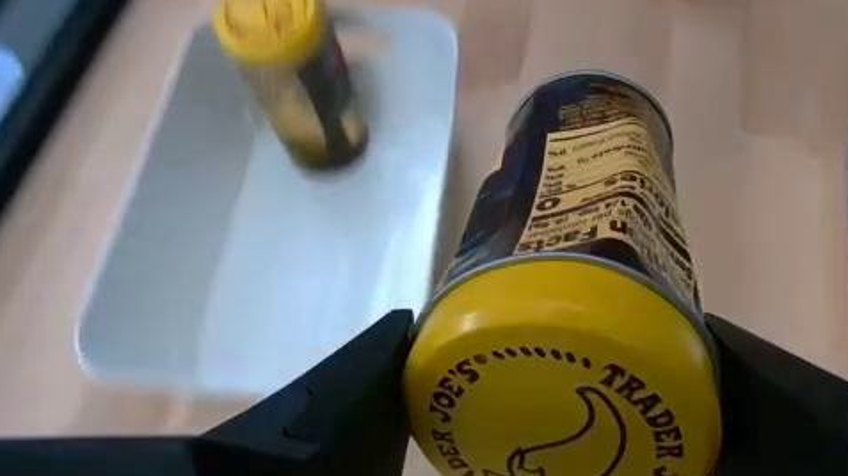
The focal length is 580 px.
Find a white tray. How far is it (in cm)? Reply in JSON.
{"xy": [269, 253], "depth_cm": 32.3}
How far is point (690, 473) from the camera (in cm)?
8.1
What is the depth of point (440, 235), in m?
0.288
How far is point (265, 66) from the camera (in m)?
0.252
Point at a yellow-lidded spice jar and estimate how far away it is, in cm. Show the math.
Position in the image: (272, 23)
Opposite edges: (256, 95), (339, 42)
Span in the image = √((339 − 256)² + (95 − 42)²) = 98 px
True span ≈ 4.6 cm
Distance from the camera = focal length × true span / span in the image = 580 × 4.6 / 98 = 27.2 cm
